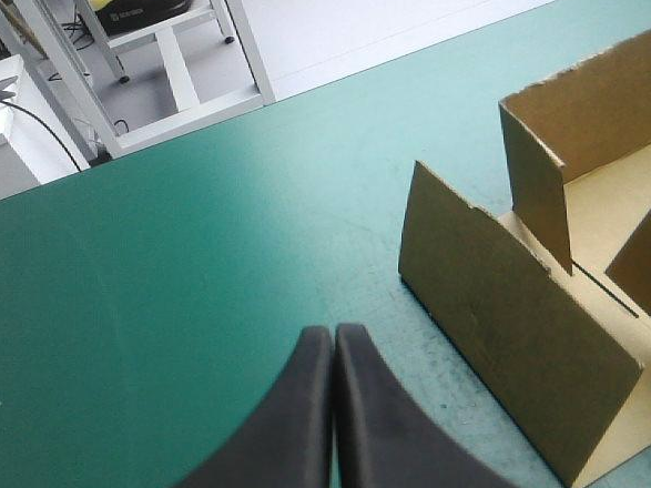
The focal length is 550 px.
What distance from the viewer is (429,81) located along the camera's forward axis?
578mm

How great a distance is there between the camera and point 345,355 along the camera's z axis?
10.0 cm

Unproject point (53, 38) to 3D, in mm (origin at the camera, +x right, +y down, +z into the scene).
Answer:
(-795, -604, 1603)

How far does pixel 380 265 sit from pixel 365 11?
7.754 feet

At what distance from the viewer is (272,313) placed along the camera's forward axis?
0.410m

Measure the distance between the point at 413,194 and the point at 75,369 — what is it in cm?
27.9

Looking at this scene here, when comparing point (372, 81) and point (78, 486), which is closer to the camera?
point (78, 486)

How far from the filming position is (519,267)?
281 millimetres

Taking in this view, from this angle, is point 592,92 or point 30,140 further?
point 30,140

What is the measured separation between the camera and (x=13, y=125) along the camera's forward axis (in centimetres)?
126.7

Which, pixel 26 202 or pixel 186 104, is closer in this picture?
pixel 26 202

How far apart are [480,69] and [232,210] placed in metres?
0.301

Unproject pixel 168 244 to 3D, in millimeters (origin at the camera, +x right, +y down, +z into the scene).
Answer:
(-141, 0, 492)

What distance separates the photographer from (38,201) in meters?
0.588

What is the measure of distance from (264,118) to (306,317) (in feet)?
0.938

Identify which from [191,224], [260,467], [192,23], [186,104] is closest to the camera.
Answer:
[260,467]

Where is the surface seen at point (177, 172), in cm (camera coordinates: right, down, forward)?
(-15.3, -7.5, 56.8)

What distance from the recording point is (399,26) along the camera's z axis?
233.5 cm

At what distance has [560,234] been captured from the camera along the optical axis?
328 millimetres

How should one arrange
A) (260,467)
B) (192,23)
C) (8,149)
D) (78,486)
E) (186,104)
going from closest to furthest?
(260,467), (78,486), (8,149), (186,104), (192,23)

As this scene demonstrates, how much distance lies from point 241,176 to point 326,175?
0.089m

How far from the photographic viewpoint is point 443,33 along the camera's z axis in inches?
86.86

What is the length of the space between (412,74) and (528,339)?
15.24 inches
